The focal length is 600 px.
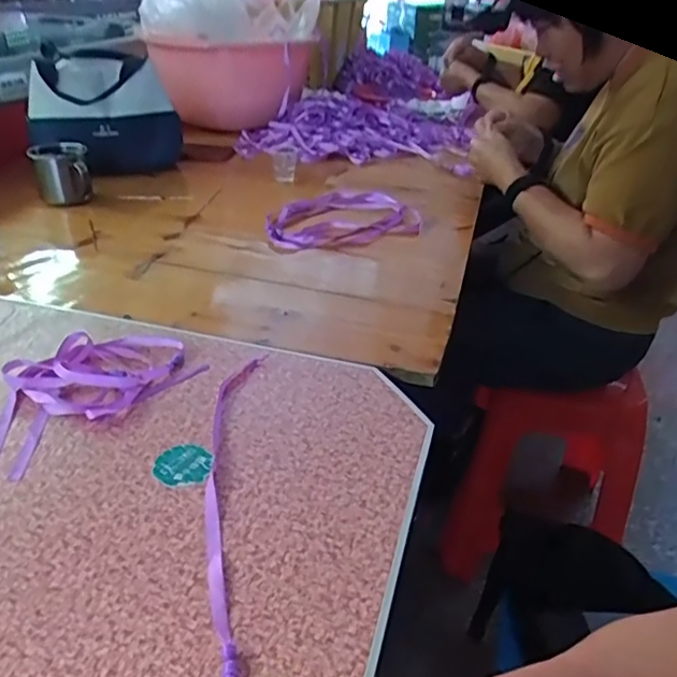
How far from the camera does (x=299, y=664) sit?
0.342 metres

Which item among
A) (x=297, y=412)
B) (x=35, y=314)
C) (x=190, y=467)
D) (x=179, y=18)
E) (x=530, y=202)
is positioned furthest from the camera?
(x=179, y=18)

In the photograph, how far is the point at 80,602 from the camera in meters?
0.370

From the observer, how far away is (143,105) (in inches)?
40.99

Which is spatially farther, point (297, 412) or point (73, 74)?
point (73, 74)

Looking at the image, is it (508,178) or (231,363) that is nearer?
(231,363)

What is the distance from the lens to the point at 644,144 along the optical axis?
2.254 feet

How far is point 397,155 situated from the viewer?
1.265 m

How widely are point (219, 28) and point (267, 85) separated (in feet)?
0.727

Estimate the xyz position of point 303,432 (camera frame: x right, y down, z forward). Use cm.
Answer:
(-3.0, 8.0, 50.8)

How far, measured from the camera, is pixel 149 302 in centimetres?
69.6

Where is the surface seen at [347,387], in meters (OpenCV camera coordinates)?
(0.008, 0.045, 0.558)

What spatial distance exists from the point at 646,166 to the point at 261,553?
0.651 m

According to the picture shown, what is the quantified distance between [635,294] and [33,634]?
834mm

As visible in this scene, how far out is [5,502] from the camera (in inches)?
17.06

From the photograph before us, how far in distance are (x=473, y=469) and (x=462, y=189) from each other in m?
0.559

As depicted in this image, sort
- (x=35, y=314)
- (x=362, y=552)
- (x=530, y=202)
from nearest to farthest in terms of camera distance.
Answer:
1. (x=362, y=552)
2. (x=35, y=314)
3. (x=530, y=202)

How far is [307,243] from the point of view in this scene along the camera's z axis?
832 mm

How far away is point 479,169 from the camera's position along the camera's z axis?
3.207 ft

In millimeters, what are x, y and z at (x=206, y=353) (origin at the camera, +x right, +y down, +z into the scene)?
(-133, 15, 604)

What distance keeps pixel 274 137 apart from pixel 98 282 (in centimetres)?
69.6

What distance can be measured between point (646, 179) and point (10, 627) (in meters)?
0.808

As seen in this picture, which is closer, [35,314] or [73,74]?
[35,314]
